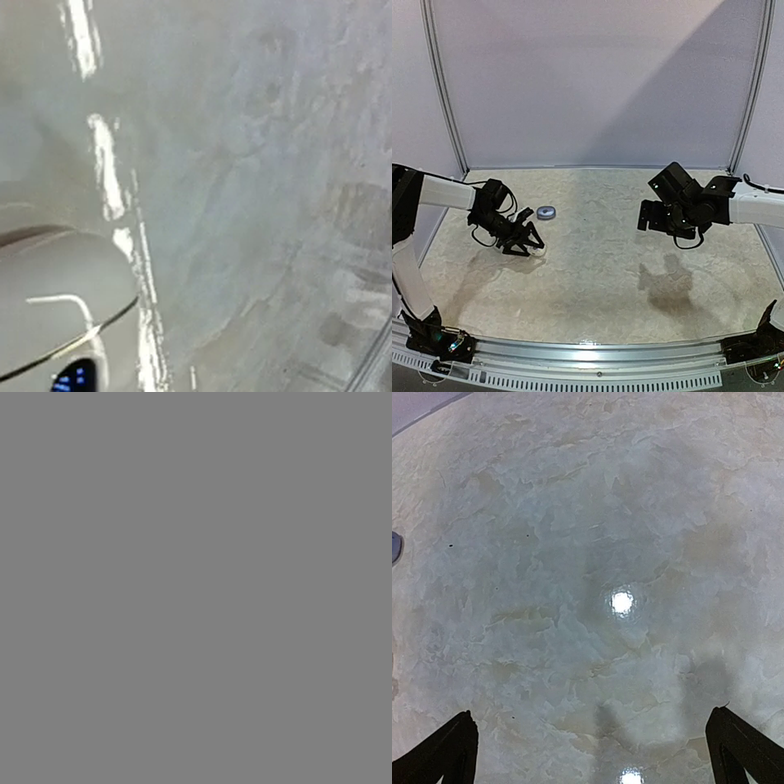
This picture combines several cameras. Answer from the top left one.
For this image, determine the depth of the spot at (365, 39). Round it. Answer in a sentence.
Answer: The depth of the spot at (365, 39) is 0.23 metres.
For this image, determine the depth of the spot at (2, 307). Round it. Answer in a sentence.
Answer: The depth of the spot at (2, 307) is 0.08 metres.
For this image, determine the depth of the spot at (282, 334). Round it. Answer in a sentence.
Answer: The depth of the spot at (282, 334) is 0.23 metres.
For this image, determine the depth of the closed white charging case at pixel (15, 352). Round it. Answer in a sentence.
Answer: The depth of the closed white charging case at pixel (15, 352) is 0.08 metres.
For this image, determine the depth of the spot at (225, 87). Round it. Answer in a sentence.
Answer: The depth of the spot at (225, 87) is 0.14 metres.
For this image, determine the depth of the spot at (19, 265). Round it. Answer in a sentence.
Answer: The depth of the spot at (19, 265) is 0.08 metres.
